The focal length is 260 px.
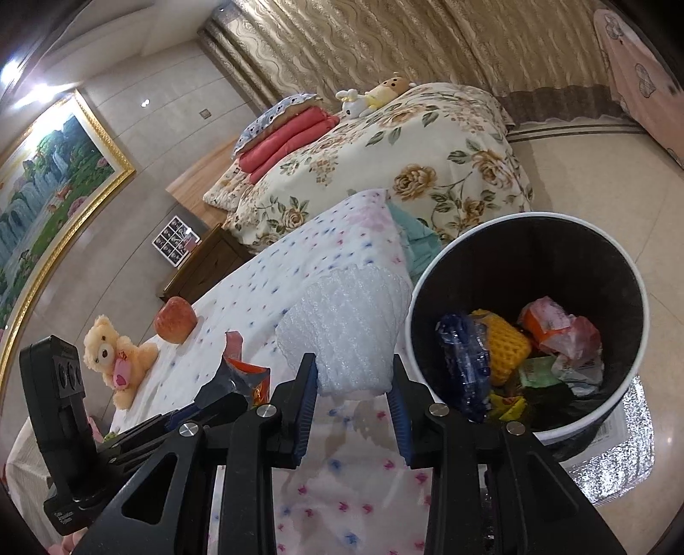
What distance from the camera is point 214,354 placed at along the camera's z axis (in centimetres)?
32.6

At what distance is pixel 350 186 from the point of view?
0.90 m

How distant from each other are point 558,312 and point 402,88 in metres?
1.27

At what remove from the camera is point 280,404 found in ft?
0.27

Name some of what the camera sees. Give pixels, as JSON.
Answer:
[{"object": "bin", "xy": [577, 270]}, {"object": "framed painting", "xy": [46, 179]}]

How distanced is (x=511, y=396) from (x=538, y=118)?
1901 millimetres

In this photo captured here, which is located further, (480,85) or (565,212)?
(480,85)

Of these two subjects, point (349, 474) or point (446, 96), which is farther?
point (446, 96)

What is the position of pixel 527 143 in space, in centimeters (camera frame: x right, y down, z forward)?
(101.8, -84.6, 104.8)

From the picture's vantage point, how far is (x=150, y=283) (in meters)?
1.35

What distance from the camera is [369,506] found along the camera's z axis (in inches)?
4.26

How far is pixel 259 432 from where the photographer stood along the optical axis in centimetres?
6.6

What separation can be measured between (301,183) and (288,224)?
9.21 inches

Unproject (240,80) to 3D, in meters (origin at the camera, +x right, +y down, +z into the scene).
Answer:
(-0.957, -1.907, 1.639)

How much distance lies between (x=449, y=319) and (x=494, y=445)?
6.69 inches

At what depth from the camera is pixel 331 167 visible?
90.1cm

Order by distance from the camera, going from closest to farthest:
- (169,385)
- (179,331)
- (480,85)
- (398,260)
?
(398,260)
(169,385)
(179,331)
(480,85)

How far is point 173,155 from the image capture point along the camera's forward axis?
1.41m
